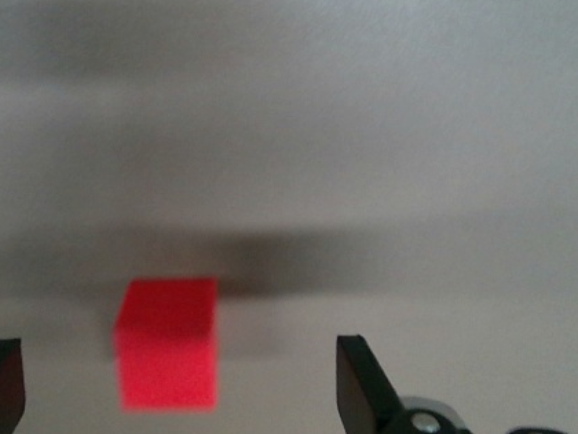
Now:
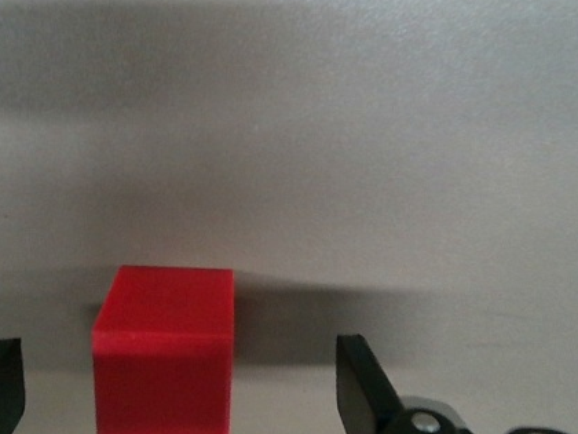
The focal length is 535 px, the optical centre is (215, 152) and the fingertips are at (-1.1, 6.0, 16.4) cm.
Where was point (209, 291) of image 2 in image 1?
[199, 298]
